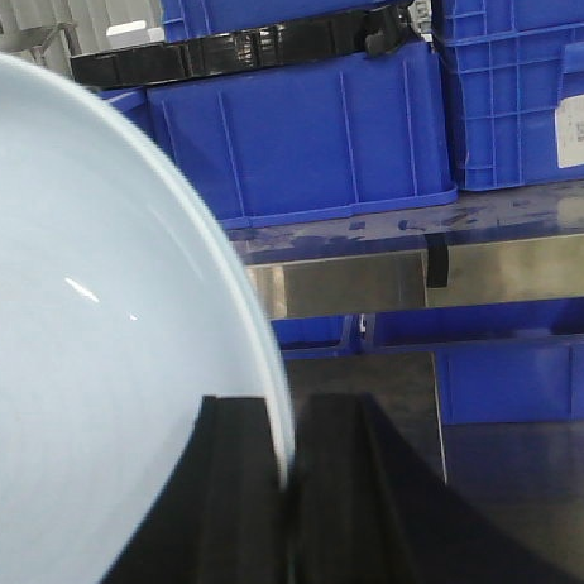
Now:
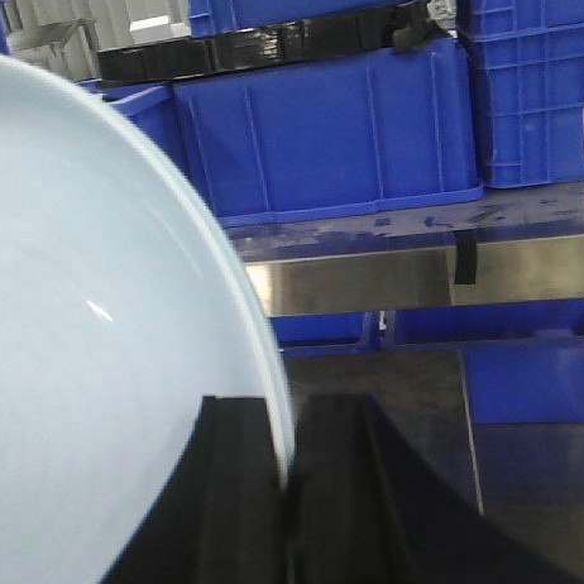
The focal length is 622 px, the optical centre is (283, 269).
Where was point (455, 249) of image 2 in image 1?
[427, 253]
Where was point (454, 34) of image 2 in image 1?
[429, 38]
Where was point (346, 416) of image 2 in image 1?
on the gripper
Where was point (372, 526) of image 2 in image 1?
on the gripper
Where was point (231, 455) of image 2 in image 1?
on the gripper
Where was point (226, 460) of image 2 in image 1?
on the gripper
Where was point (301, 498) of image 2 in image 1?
on the gripper
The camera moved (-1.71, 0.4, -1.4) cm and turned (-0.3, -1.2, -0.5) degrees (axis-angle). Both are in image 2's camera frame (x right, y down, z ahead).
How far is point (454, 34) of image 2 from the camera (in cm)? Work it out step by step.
In image 1: (429, 38)
Lens distortion: small
Without the rotation = (429, 38) rotated by (0.3, 1.2, 0.5) degrees = (445, 34)
Parallax in x = 445 − 454 = -9 px, too small to triangulate
Estimated depth ≈ 64.9 cm
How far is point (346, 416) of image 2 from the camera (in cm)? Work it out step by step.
In image 1: it moves with the camera, so can't triangulate
Estimated depth ≈ 10.7 cm
